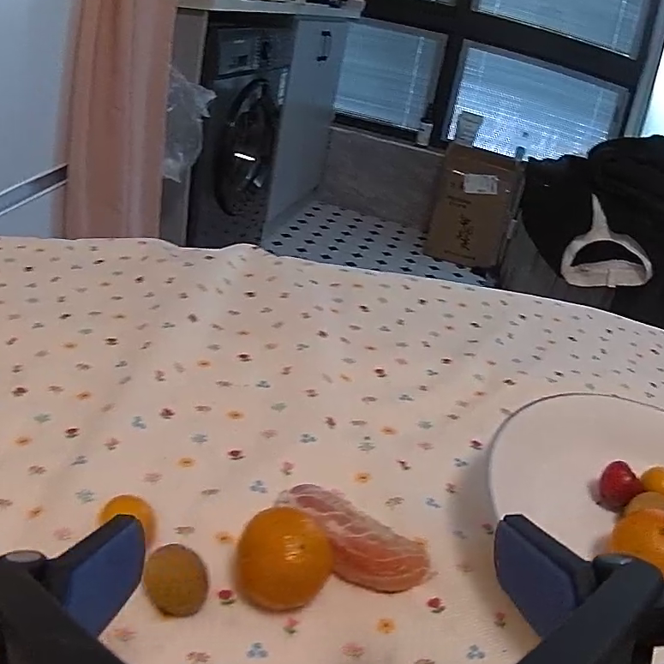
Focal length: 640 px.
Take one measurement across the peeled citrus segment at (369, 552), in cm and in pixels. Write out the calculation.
Real size ≈ 7.2 cm
Edge pixels: (279, 499), (421, 583)
Size in the image = √((421 - 279)² + (583 - 499)²) = 165 px
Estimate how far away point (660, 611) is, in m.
0.081
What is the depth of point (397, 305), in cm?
48.8
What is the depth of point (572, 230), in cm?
113.1
